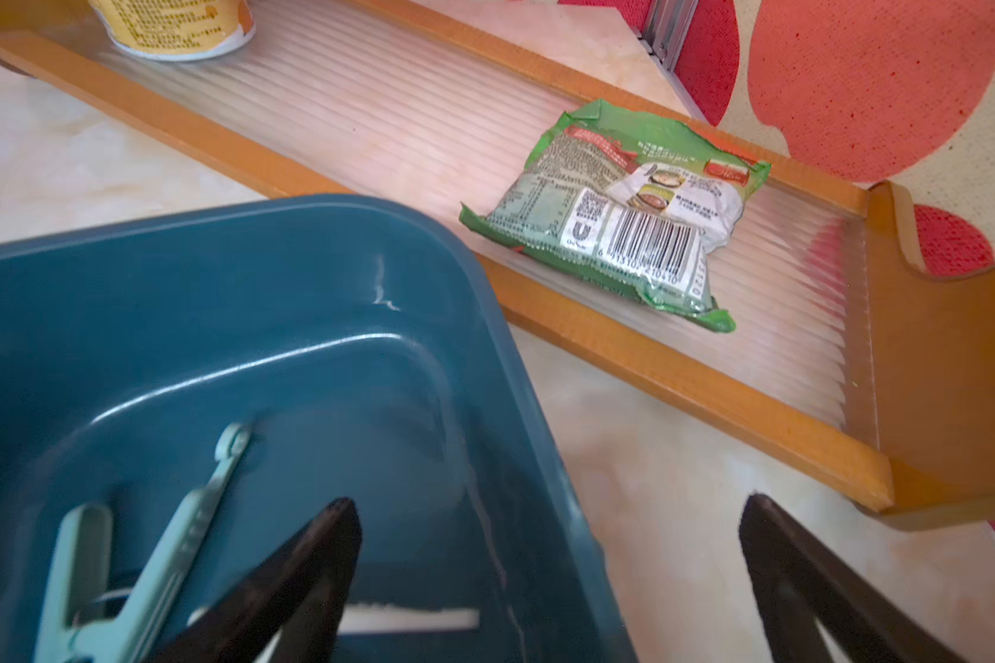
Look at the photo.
[INFO] sideways offset of the blue tray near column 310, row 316 from fingertips: Left: 95 mm.
[INFO] the teal clothespin L/R of the gripper: Left.
[INFO] the blue tray distance to camera: 160 mm.
[INFO] the blue tray vertical displacement from gripper boresight, wrist camera: Up: 9 mm.
